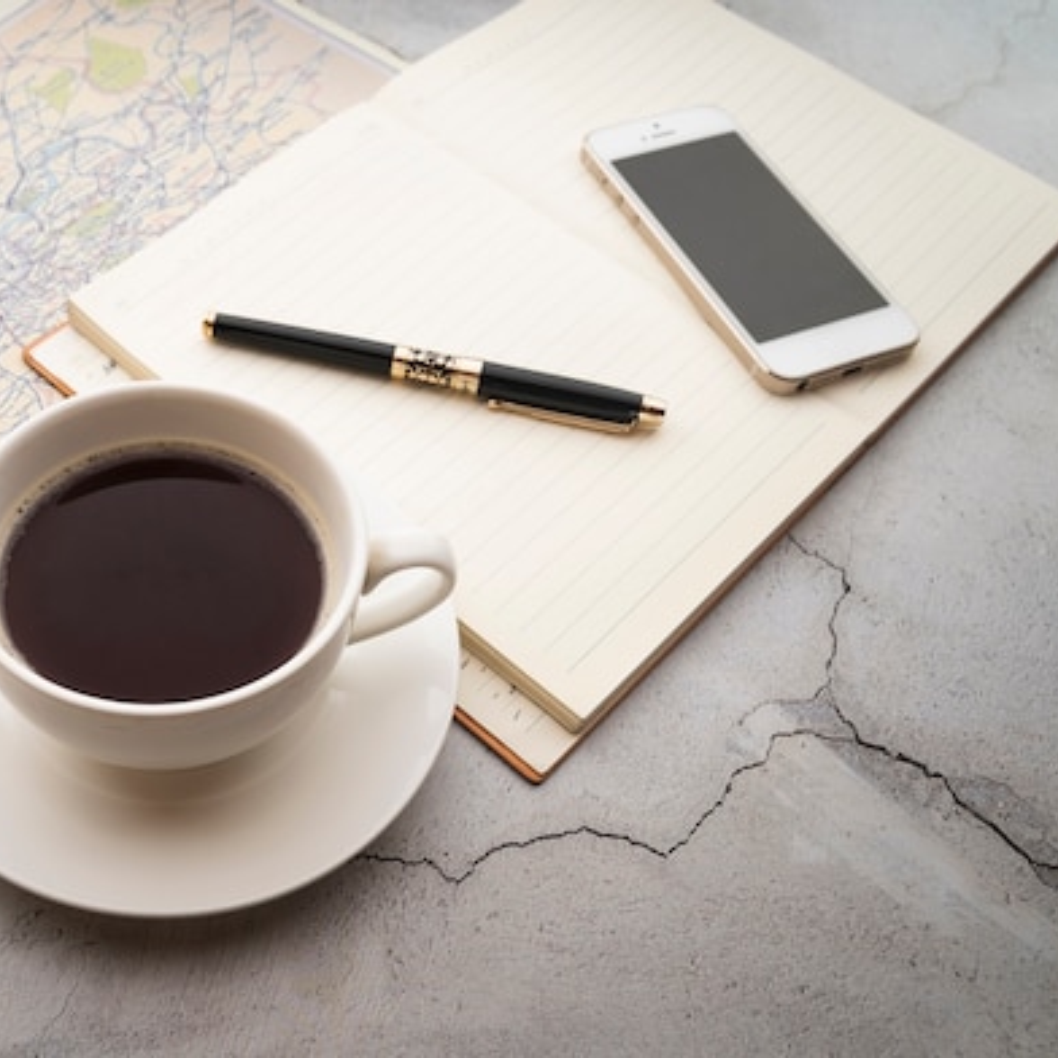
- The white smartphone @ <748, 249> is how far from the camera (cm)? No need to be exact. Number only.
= 56
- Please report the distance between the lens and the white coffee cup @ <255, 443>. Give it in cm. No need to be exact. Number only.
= 45
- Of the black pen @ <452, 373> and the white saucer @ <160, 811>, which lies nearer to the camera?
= white saucer
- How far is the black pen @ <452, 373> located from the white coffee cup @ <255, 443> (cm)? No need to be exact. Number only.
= 10
